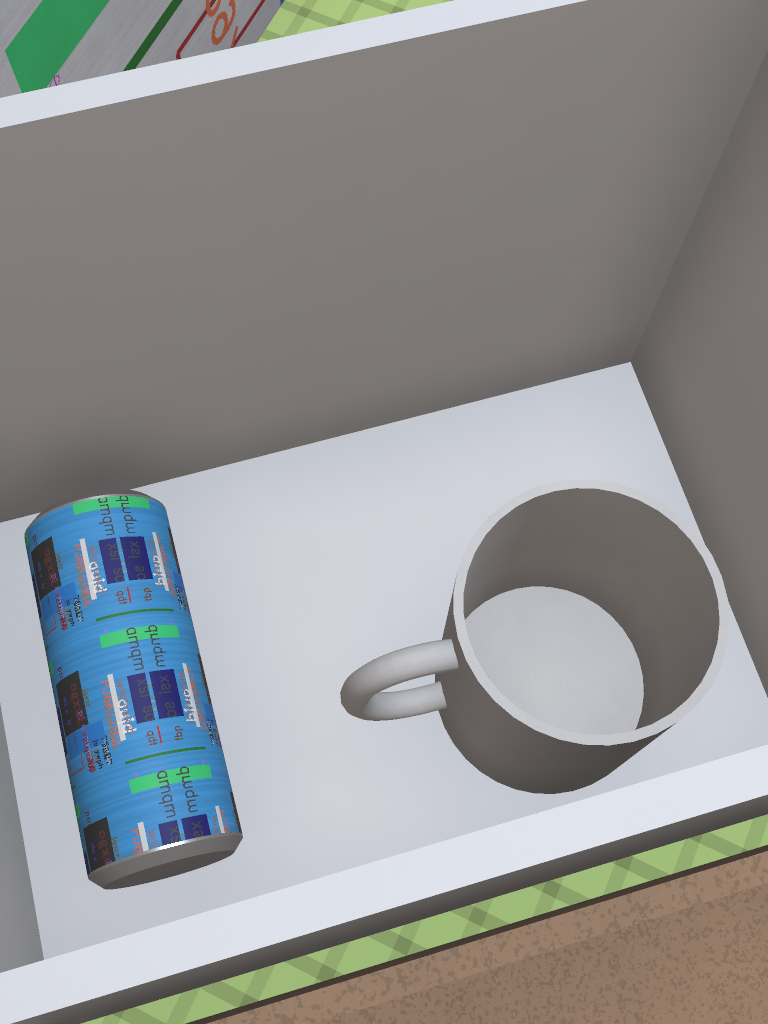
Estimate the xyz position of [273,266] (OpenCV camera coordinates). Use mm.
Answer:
(-34, -75, 355)

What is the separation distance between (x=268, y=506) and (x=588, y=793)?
168 millimetres

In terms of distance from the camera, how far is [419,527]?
0.47 m

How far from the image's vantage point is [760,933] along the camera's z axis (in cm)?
41.4

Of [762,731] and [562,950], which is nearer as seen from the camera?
[562,950]

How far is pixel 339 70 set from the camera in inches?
11.23

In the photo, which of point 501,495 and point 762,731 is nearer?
point 762,731

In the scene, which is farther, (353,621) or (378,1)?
(378,1)

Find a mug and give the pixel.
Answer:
(564, 638)

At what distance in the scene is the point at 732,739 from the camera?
43.9 centimetres

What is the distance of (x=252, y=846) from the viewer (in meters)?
0.42

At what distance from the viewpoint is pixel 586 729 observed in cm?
43.5

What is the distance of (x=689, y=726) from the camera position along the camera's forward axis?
44.0 cm

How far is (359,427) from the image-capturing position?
0.48 m

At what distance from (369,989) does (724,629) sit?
0.510 feet

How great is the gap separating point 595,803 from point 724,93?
223mm

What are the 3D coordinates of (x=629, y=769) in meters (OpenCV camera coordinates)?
(0.092, 0.097, 0.434)

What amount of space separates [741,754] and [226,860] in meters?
0.25
